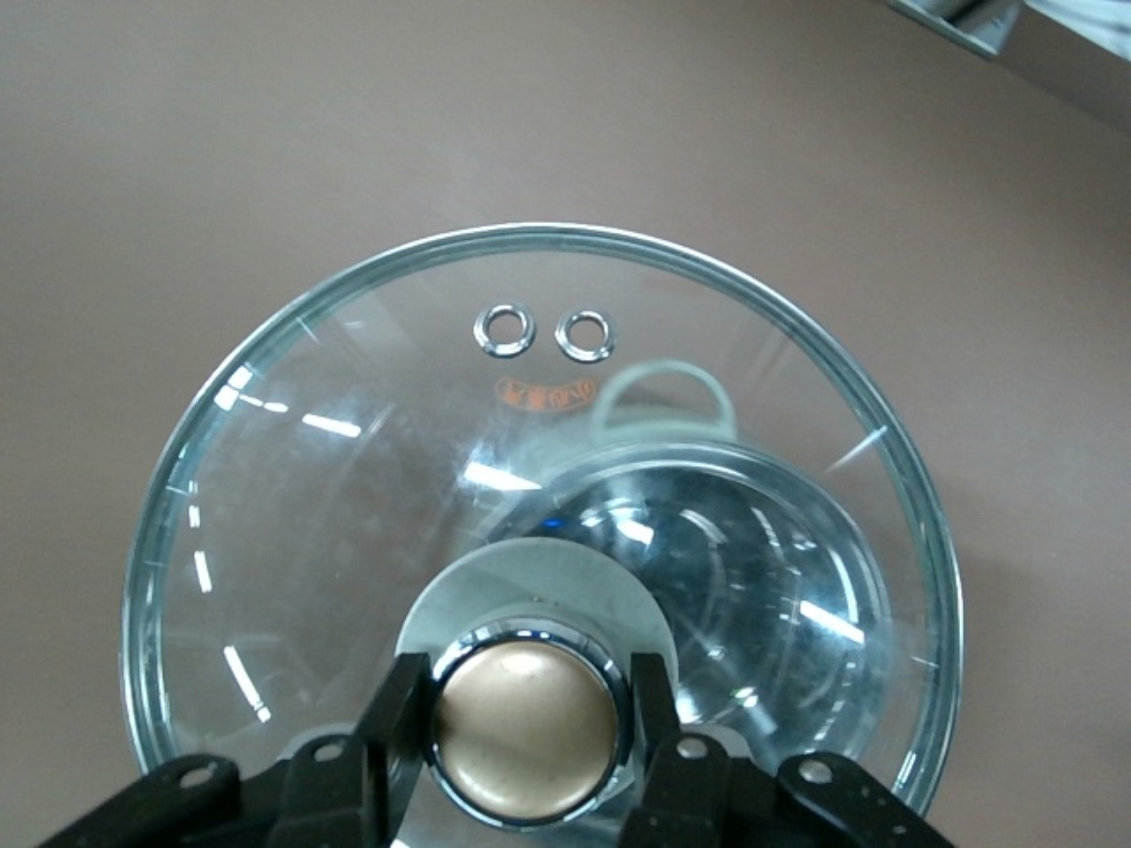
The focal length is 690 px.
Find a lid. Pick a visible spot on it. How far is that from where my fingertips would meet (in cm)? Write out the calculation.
Where the fingertips would meet: pixel (528, 690), depth: about 16.4 cm
Lid: pixel (598, 389), depth: about 21.2 cm
Ahead = object depth - fingertip depth = 21.2 - 16.4 = 4.8 cm
Right of the fingertips: about 1.9 cm
Down from the fingertips: about -7.5 cm
Total distance = sqrt(ahead^2 + right^2 + down^2) = sqrt(4.8^2 + 1.9^2 + (-7.5)^2) = 9.1 cm
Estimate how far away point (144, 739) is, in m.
0.196
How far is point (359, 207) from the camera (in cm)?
43.4
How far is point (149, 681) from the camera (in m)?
0.196
